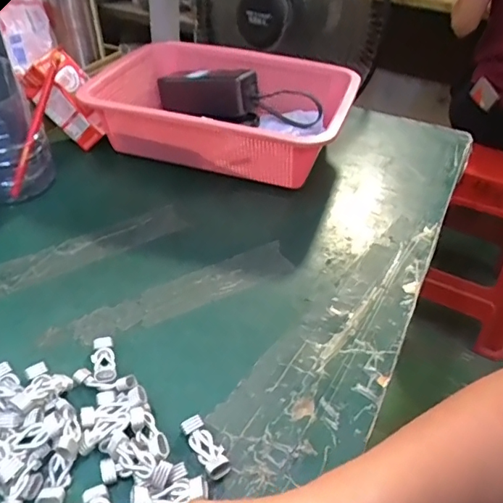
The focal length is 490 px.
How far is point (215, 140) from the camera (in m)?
0.572
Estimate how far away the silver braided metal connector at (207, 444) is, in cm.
32.3
